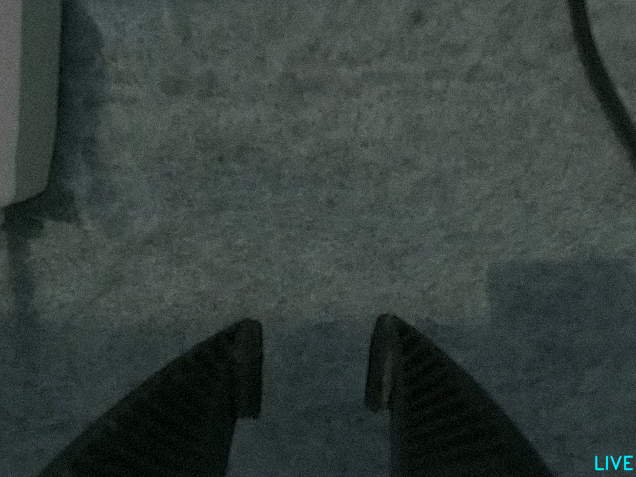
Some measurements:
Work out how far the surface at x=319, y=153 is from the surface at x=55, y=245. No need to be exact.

About 68 mm.

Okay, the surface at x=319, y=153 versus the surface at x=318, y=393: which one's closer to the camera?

The surface at x=319, y=153.

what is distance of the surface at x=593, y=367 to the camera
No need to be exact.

About 158 mm.

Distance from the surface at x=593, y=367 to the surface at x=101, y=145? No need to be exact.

About 134 mm.

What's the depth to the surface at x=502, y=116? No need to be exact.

About 138 mm.

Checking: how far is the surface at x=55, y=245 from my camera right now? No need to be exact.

About 148 mm.

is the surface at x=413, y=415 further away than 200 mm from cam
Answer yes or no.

No.

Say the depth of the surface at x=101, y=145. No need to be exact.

About 140 mm.

